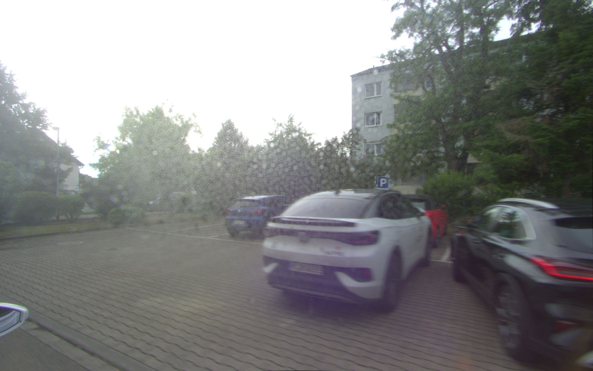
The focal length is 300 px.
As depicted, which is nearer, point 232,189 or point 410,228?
point 410,228

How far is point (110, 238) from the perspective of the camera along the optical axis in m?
10.7

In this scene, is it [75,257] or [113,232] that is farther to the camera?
[113,232]

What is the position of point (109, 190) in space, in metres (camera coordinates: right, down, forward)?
(-9.58, -0.04, 15.51)

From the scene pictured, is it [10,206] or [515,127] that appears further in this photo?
[10,206]

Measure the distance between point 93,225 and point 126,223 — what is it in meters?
1.27

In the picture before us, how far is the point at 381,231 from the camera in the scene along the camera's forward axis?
150 inches

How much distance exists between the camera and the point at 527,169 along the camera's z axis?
35.8ft

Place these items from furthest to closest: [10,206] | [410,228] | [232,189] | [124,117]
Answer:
[232,189]
[124,117]
[10,206]
[410,228]

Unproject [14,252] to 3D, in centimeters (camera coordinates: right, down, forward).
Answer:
(-748, 156, 804)

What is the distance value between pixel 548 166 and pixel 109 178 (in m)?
19.5

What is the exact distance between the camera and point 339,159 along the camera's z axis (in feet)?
47.2

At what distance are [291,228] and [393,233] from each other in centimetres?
138

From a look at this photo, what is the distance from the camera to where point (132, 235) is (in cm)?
1118

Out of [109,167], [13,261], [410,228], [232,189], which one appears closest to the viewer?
[410,228]

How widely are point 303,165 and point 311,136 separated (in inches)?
236

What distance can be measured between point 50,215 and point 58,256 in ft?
26.4

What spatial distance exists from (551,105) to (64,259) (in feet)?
49.8

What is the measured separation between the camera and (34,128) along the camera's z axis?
23.9m

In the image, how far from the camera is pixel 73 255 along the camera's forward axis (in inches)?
307

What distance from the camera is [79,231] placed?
11.8m

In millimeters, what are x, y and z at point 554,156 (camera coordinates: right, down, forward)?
(8282, -1060, 9745)

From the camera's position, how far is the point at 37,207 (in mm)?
13166
